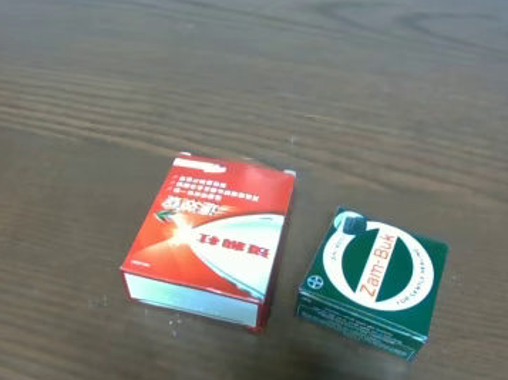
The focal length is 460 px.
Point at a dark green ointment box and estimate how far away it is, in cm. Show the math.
Pixel: (372, 278)
Edge pixels: (314, 257), (434, 305)
Size in pixels = √((434 - 314)² + (305 - 257)²) = 129 px
Real size ≈ 6.1 cm
Distance from the camera = focal length × real size / size in pixels = 460 × 6.1 / 129 = 21.8 cm
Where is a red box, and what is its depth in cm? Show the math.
Pixel: (201, 255)
Edge pixels: (146, 219), (276, 251)
Size in pixels = √((276 - 146)² + (251 - 219)²) = 134 px
Real size ≈ 6.9 cm
Distance from the camera = focal length × real size / size in pixels = 460 × 6.9 / 134 = 23.7 cm
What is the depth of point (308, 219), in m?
0.284
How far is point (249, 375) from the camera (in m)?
0.222
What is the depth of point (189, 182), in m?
0.255
